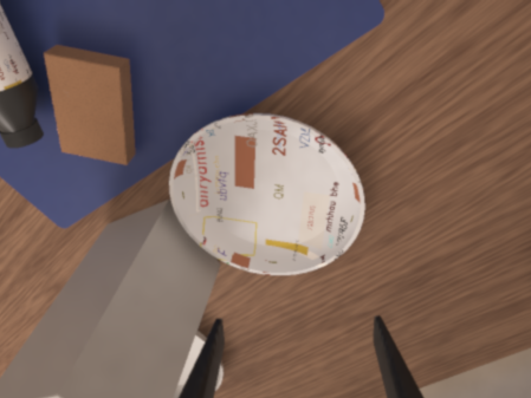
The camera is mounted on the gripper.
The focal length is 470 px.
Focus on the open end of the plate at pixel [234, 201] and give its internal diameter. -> 161 millimetres.
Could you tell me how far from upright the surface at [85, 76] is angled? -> 90°.
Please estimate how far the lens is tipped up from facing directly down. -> 38°.
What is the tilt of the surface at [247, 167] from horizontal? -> 0°.
